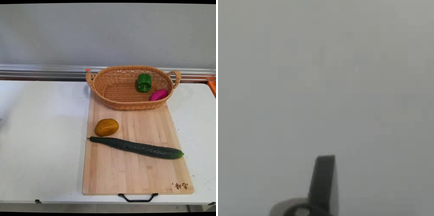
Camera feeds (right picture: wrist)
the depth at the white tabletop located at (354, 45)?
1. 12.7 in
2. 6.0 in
1.
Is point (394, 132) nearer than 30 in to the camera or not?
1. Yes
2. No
1.
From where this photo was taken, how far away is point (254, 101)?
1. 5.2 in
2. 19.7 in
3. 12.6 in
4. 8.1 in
3.
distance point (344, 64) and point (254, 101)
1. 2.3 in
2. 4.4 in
1.
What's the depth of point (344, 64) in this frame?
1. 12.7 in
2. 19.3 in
1.
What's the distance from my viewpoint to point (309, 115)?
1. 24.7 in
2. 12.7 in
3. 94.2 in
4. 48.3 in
2.
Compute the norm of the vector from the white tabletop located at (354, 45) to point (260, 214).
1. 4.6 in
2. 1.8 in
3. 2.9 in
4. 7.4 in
1.
